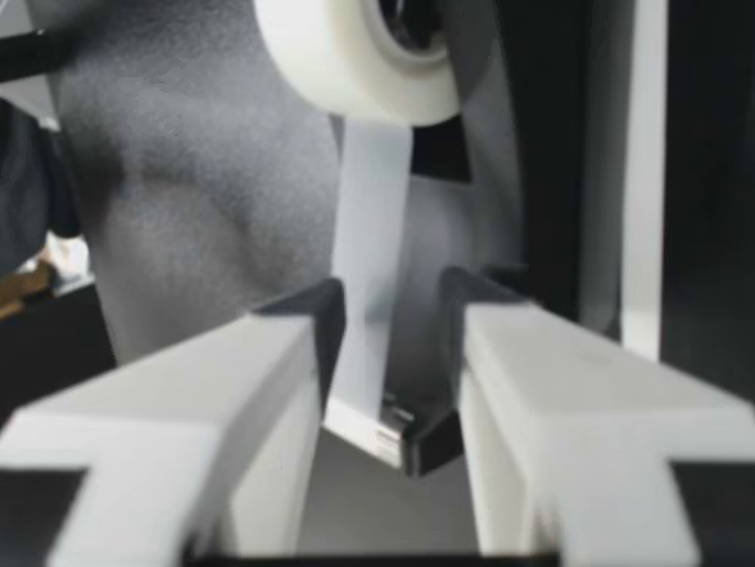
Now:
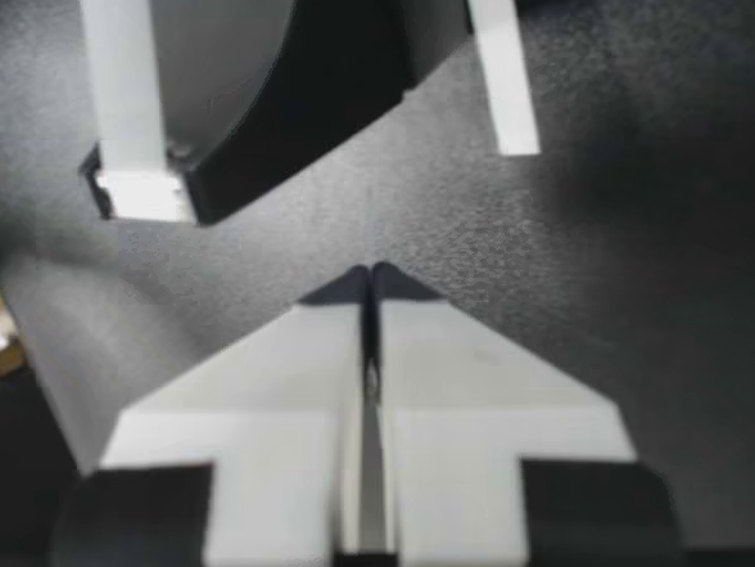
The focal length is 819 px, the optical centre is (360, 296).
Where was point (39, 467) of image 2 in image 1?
[58, 381]
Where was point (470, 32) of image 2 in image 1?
[616, 310]
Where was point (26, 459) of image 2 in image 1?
[47, 372]
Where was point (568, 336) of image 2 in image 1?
hidden
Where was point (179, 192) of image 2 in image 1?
[391, 453]
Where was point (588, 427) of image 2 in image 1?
on the gripper
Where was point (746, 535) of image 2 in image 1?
out of view
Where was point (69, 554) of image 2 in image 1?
on the gripper
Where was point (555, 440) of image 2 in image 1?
on the gripper
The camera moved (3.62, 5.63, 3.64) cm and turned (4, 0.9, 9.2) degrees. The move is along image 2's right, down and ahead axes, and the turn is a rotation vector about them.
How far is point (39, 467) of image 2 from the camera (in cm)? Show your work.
In image 1: (58, 381)
Lens distortion: small
With the camera's turn undone = (58, 381) rotated by (-4, -0.9, -9.2) degrees = (62, 489)
Shift in x = 62 − 39 = 23 px
Pixels from centre = 62 − 360 = -298 px
Depth = (focal length × move right − pixels from centre × move ahead) ÷ shift = (819 × 3.62 − (-298) × 3.64) ÷ 23 = (2964.78 − (-1084.72)) ÷ 23 = 4049.5 ÷ 23 = 176.1 cm
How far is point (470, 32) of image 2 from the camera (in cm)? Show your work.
In image 1: (616, 310)
Lens distortion: small
With the camera's turn undone = (616, 310) rotated by (-4, -0.9, -9.2) degrees = (606, 327)
Shift in y = 327 − 32 = 295 px
Pixels from centre = 327 − 296 = 31 px
Depth = (focal length × move down − pixels from centre × move ahead) ÷ shift = (819 × 5.63 − 31 × 3.64) ÷ 295 = (4610.97 − 112.84) ÷ 295 = 4498.13 ÷ 295 = 15.2 cm
